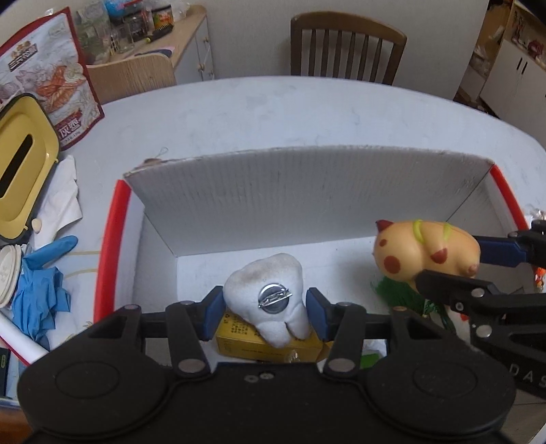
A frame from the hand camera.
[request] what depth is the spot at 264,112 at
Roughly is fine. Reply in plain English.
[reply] The spot at 264,112 appears at a camera distance of 324mm.
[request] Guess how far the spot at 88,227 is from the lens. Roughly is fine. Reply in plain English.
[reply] The scene depth at the spot at 88,227 is 236mm.
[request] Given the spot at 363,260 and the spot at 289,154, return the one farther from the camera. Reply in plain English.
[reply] Seen from the camera, of the spot at 363,260 and the spot at 289,154 the further one is the spot at 363,260.
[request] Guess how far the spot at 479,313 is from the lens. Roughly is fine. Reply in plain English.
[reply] The camera is separated from the spot at 479,313 by 83mm.
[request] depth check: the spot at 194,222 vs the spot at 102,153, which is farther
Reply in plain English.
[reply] Of the spot at 194,222 and the spot at 102,153, the camera is farther from the spot at 102,153.
